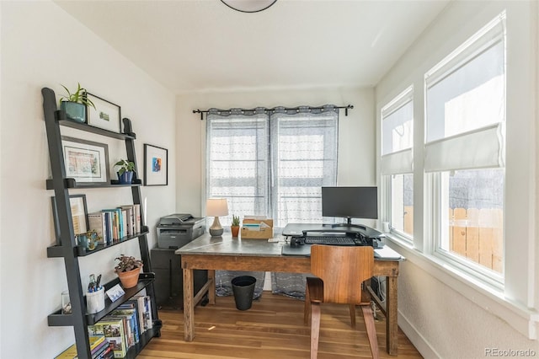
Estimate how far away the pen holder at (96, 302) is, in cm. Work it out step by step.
Endpoints: (99, 288), (99, 312)
True span ≈ 15.9 cm
Span in pixels = 312 − 288 = 24 px
Focal length ≈ 230 px
Depth = focal length × true span / span in pixels = 230 × 15.9 / 24 = 152.4 cm
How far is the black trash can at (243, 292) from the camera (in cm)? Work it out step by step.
Endpoints: (243, 275), (243, 310)
True span ≈ 38.6 cm
Span in pixels = 310 − 275 = 35 px
Depth = focal length × true span / span in pixels = 230 × 38.6 / 35 = 253.7 cm
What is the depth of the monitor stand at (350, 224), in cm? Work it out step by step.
Endpoints: (331, 226), (366, 226)
True span ≈ 38.2 cm
Span in pixels = 366 − 331 = 35 px
Depth = focal length × true span / span in pixels = 230 × 38.2 / 35 = 251.0 cm
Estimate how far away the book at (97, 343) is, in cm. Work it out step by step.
Endpoints: (89, 340), (105, 340)
True span ≈ 11.1 cm
Span in pixels = 105 − 89 = 16 px
Depth = focal length × true span / span in pixels = 230 × 11.1 / 16 = 159.6 cm
